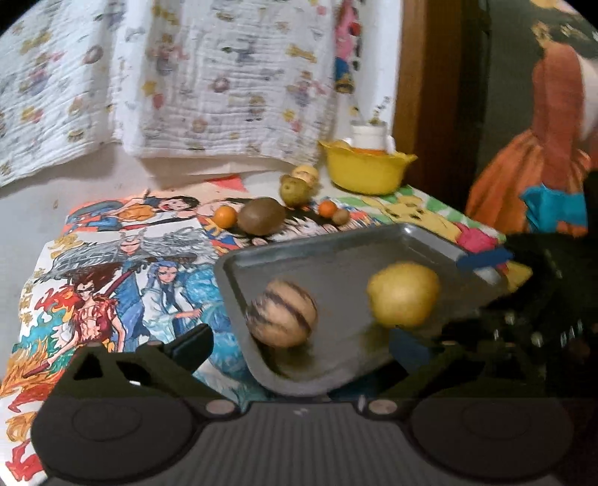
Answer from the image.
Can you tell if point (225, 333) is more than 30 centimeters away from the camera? nope
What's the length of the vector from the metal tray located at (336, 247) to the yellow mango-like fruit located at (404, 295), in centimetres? 16.8
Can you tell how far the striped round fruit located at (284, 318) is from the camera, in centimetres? 18.0
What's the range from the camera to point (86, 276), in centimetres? 23.3
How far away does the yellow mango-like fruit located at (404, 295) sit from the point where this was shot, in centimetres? 19.7
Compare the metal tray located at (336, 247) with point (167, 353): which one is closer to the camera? point (167, 353)
